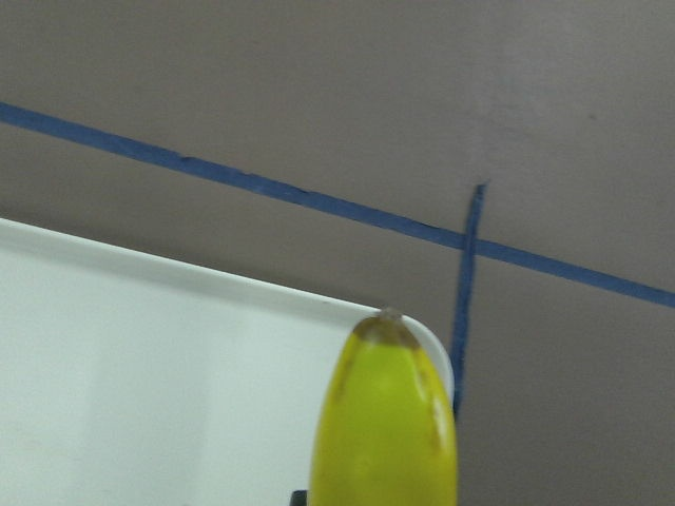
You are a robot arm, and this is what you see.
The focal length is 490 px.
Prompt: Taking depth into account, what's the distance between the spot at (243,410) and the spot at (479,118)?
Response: Somewhere around 0.220 m.

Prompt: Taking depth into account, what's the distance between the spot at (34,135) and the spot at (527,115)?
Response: Somewhere around 0.283 m.

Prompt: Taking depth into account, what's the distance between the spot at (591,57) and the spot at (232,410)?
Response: Somewhere around 0.325 m.

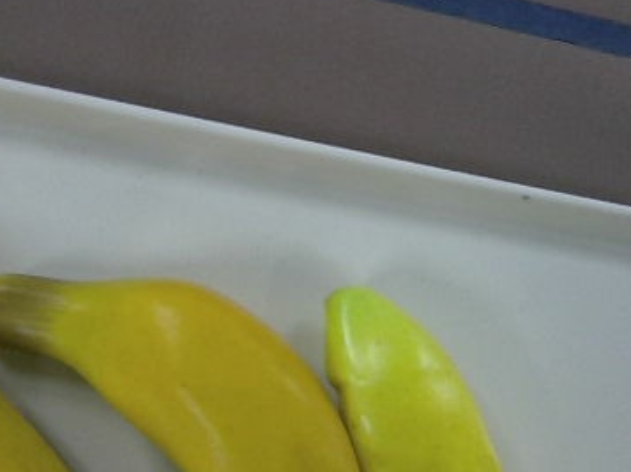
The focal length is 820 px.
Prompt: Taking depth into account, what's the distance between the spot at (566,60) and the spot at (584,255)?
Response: Somewhere around 0.056 m.

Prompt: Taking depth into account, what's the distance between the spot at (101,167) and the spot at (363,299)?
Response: Somewhere around 0.075 m.

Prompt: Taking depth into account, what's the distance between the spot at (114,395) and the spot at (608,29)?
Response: Somewhere around 0.170 m.

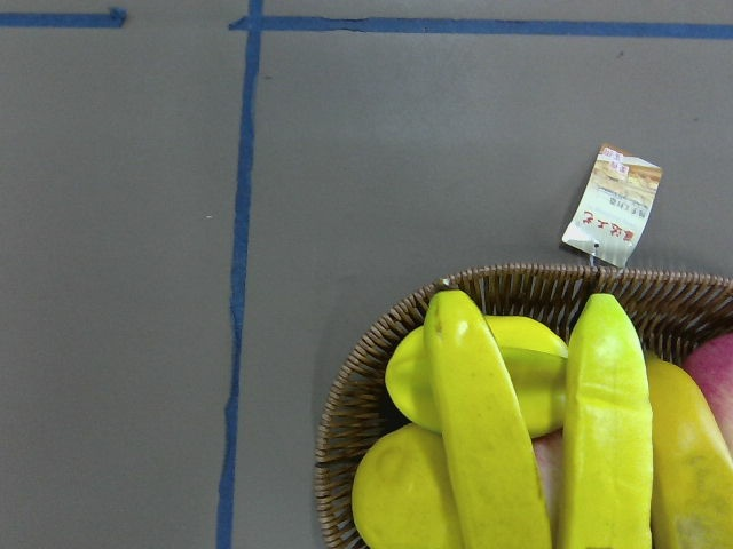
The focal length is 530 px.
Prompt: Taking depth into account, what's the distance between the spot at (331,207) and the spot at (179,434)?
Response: Somewhere around 0.176 m.

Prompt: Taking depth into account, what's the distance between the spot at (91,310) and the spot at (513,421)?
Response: Somewhere around 0.274 m.

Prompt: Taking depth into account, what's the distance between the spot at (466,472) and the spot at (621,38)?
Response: Somewhere around 0.298 m.

